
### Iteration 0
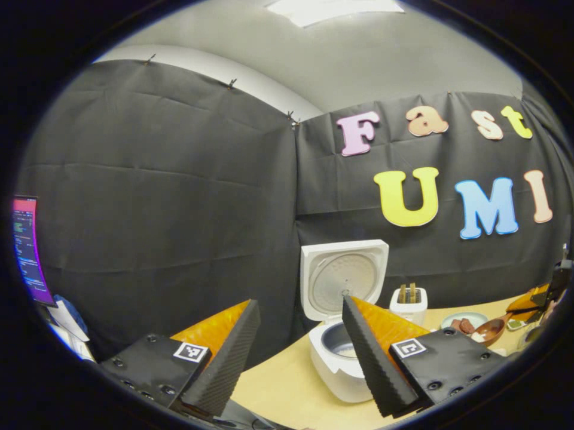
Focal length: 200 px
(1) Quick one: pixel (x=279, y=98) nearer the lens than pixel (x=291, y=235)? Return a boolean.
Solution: false
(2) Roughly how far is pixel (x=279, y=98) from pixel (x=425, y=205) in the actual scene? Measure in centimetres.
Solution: roughly 245.6 centimeters
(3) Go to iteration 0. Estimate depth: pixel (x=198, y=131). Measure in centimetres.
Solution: roughly 80.3 centimeters

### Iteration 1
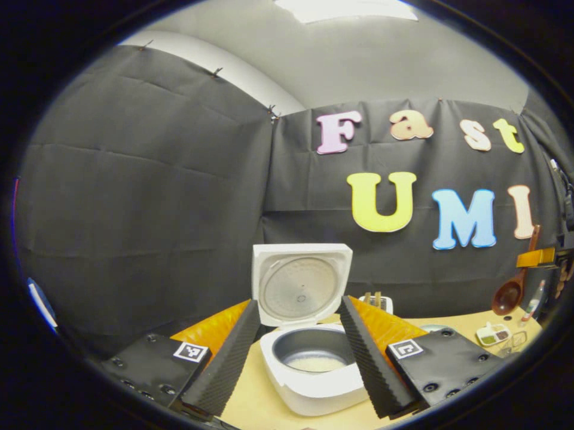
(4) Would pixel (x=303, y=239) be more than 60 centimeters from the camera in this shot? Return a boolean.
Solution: true
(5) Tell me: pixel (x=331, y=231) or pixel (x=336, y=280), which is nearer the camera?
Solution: pixel (x=336, y=280)

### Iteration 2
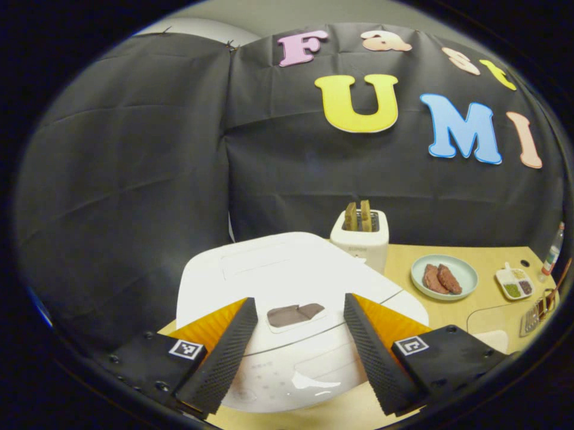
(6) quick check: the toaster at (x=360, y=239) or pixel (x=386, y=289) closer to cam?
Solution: pixel (x=386, y=289)
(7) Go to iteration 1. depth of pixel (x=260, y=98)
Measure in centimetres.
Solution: roughly 201.9 centimeters
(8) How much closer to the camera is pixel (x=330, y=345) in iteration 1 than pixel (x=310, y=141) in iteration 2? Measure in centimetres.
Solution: 31.5 centimeters
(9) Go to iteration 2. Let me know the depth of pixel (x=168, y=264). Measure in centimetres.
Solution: roughly 75.0 centimeters
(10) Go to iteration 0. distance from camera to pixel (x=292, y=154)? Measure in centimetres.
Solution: roughly 140.3 centimeters
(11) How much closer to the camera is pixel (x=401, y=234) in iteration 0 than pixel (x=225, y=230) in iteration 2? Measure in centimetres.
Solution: 19.8 centimeters
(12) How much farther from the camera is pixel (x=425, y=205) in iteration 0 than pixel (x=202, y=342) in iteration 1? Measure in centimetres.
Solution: 69.5 centimeters
